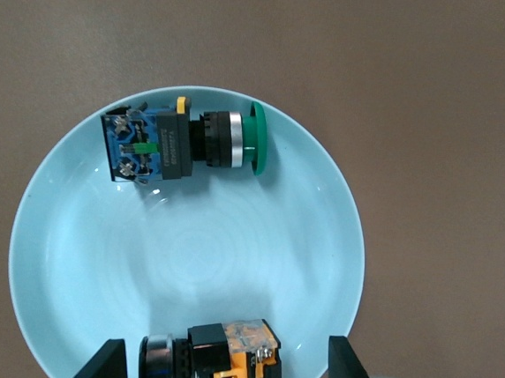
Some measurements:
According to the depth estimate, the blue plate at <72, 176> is 7.4 inches from the camera.
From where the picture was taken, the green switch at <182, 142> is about 6.6 inches away.
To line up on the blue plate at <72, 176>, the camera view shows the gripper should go up.
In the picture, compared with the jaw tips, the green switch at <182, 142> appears higher.
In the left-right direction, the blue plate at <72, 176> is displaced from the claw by 3.5 inches left.
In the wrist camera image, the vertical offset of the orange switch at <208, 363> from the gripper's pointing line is 0.3 inches down.
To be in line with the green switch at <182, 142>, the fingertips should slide 0.9 inches left.
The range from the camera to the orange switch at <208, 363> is 6.4 inches.
